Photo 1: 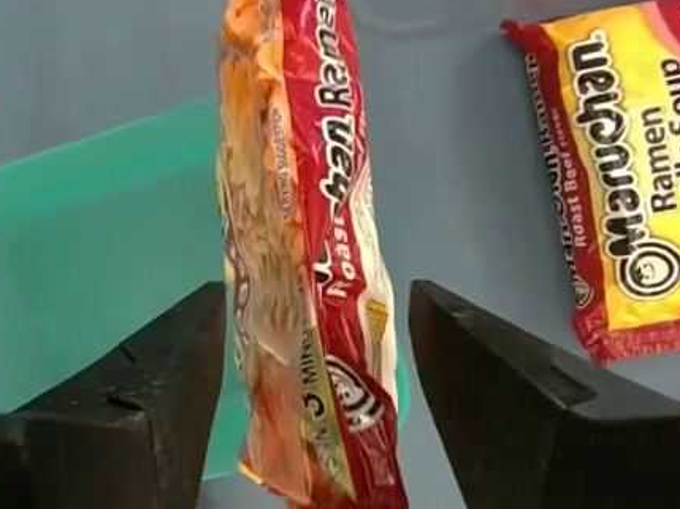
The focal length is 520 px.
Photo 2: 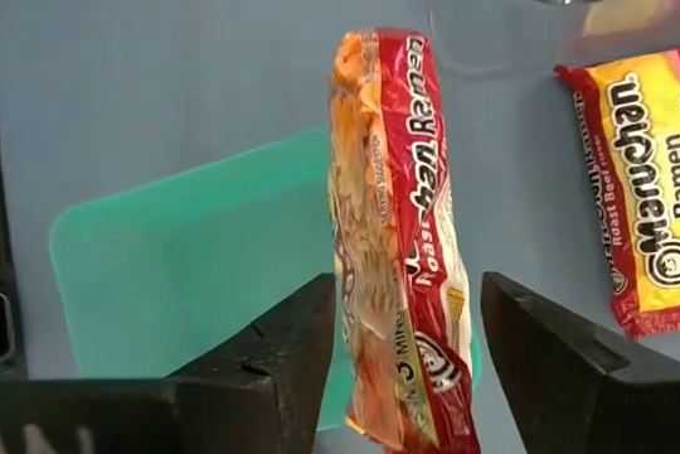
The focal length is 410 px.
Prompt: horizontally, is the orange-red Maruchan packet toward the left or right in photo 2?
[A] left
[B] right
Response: [B]

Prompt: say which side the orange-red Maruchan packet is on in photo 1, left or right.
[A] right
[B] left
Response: [A]

